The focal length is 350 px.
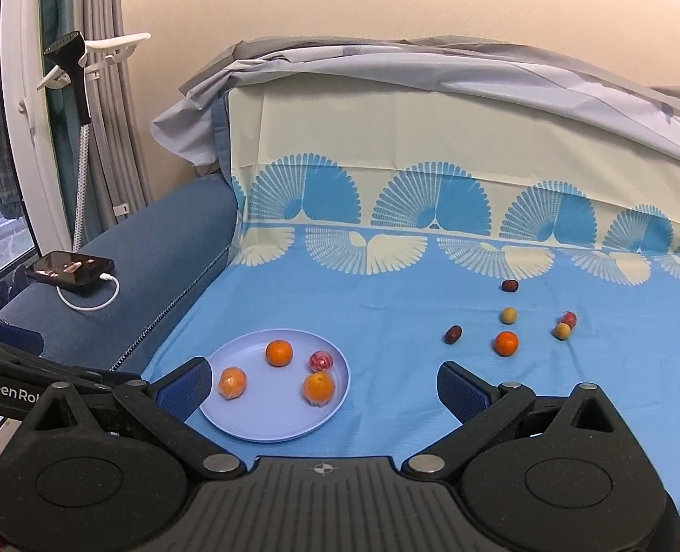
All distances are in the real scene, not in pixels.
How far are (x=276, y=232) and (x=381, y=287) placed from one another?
30.7 cm

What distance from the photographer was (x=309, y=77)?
0.704 meters

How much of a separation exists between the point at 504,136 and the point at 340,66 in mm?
396

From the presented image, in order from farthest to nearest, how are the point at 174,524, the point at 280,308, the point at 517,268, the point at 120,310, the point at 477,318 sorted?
the point at 517,268 → the point at 280,308 → the point at 477,318 → the point at 120,310 → the point at 174,524

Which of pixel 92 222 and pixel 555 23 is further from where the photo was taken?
pixel 92 222

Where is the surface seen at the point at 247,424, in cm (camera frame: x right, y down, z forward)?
(-10.9, 17.8, 38.0)

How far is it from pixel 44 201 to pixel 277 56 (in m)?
0.907

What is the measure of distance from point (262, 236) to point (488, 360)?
1.870 feet

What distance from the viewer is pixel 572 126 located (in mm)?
626

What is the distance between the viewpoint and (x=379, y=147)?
73.4cm

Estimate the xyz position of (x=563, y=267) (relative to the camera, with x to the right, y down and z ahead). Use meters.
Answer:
(0.487, -0.020, 0.645)

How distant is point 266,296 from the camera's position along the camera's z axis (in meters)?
0.631

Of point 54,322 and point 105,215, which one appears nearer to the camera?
point 54,322

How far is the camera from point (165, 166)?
3.454 ft

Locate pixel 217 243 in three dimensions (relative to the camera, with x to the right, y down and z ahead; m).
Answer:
(-0.261, -0.069, 0.710)

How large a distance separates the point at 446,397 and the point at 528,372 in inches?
15.09

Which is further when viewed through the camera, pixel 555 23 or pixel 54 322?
pixel 555 23

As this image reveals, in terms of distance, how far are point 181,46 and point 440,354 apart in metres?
1.108

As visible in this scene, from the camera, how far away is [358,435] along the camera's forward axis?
36.5cm

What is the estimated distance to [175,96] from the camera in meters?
0.925

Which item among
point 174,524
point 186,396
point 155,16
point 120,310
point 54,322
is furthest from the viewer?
point 155,16

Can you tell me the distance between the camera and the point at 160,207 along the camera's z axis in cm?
64.7

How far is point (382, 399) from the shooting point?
0.414 m
